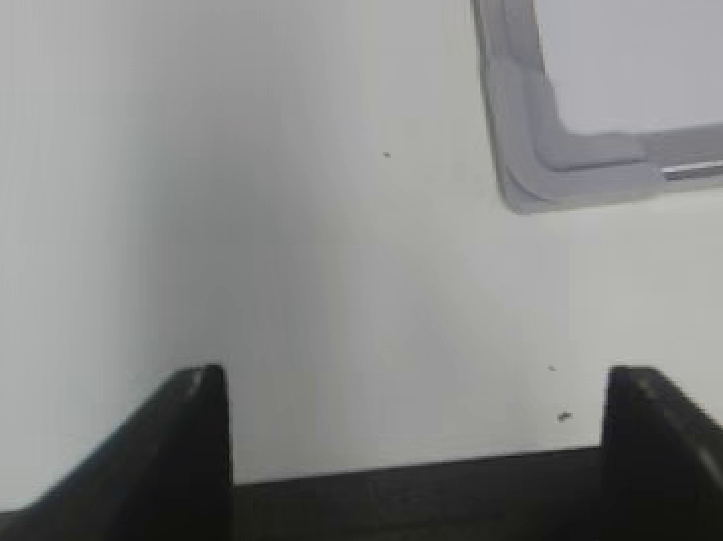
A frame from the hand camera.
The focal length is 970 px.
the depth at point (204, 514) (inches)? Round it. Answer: 4 in
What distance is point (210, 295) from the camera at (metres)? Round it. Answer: 0.31 m
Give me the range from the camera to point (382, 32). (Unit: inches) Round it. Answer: 13 in
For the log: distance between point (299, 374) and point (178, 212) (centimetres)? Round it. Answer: 7 cm
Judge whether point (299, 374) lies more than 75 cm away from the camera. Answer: no
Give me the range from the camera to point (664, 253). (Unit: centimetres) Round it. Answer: 30 cm
